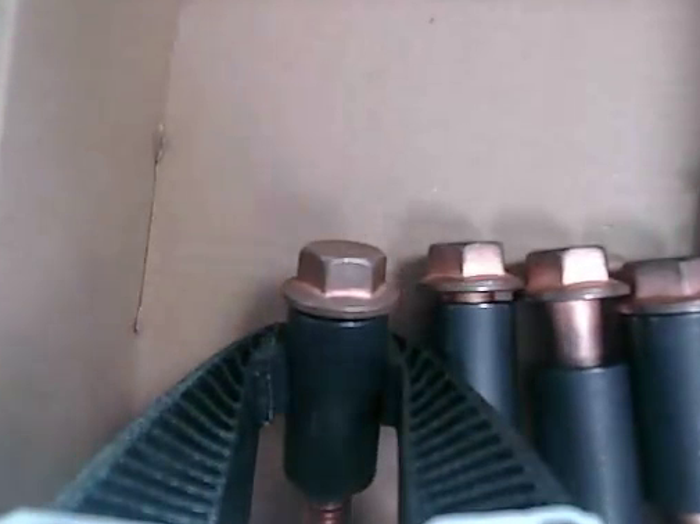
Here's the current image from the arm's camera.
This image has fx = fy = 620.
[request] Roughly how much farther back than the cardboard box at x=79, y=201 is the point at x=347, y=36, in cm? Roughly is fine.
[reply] The gap is 2 cm.
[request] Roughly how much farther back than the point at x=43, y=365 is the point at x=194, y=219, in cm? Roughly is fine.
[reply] The gap is 3 cm.
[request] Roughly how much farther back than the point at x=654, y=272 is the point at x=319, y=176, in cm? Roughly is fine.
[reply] The gap is 3 cm.
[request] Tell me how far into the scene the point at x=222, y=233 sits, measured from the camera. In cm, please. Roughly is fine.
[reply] Depth: 16 cm.
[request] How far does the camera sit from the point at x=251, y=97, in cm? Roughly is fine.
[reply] It's about 16 cm away.
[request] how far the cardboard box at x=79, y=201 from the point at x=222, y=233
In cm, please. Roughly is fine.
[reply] Just about 4 cm.
